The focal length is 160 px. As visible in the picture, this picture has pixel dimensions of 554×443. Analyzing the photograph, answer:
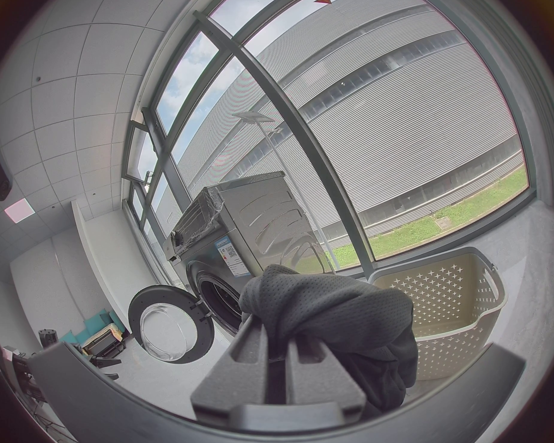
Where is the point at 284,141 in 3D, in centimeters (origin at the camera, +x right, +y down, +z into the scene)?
(5.1, -51.3, 93.2)

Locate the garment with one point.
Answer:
(333, 315)

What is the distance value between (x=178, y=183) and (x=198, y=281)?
59.24 inches

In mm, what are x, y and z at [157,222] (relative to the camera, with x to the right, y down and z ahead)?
(-2213, 13, 2445)

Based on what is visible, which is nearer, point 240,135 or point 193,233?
point 193,233

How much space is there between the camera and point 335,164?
0.896 metres

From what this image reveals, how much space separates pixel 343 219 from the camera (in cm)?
83.6

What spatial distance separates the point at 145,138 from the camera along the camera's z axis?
1740 mm

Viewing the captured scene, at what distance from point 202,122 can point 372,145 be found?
1407 mm

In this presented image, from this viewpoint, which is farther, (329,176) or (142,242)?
(142,242)

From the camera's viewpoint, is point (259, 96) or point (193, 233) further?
point (259, 96)

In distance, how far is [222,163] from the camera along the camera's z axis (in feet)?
4.149

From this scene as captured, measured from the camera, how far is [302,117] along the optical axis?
860 millimetres

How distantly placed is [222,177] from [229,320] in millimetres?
1135

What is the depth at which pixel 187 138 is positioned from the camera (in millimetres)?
1379

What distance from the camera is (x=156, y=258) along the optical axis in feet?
10.352

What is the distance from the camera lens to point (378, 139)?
72.8cm

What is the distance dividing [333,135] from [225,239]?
0.874 metres
